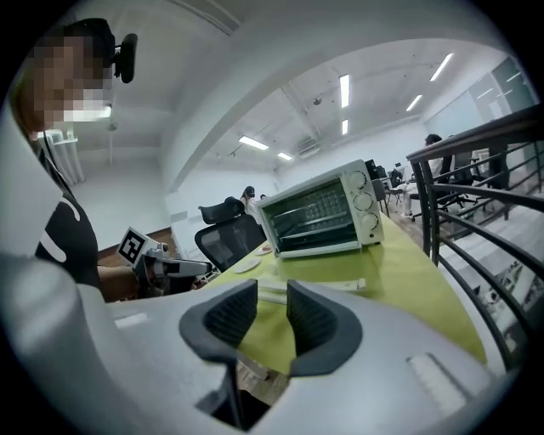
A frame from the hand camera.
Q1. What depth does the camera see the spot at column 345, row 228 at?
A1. 0.42 metres

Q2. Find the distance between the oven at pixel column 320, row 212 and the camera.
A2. 0.46 metres

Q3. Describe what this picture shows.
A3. A fisheye view from above a dark-jawed gripper shows a toaster oven on a yellow-green table in a white-walled office, with a person at the left and a railing at the right.

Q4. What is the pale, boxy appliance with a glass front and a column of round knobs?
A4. A toaster oven

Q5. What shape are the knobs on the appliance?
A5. Round

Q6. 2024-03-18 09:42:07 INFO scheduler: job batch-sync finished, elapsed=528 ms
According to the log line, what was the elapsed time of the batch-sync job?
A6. 528 ms

